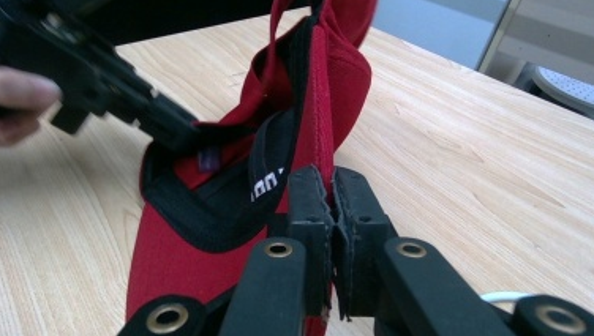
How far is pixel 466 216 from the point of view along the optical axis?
0.879 feet

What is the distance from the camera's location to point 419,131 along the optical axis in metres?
0.351

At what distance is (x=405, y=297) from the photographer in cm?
6.1

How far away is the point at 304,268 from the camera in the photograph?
0.219 feet

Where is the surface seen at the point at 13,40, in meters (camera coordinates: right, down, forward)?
(-0.147, -0.066, 0.176)

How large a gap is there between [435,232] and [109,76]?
9.95 inches

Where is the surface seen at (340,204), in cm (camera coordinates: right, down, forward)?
(1.2, 1.0, 9.4)

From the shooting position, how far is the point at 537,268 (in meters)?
0.237

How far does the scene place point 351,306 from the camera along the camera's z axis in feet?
0.267

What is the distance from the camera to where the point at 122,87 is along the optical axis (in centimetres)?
22.3

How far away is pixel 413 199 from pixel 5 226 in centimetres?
29.4

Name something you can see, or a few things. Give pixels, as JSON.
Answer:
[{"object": "red cloth", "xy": [330, 85]}]

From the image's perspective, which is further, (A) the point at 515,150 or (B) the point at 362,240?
(A) the point at 515,150

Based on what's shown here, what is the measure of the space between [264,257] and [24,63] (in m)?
0.191

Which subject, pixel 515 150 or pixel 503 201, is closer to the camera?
pixel 503 201

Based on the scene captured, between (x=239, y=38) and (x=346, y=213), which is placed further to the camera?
(x=239, y=38)

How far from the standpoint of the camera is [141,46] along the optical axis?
1.473 feet

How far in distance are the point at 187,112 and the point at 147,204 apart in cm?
7.4
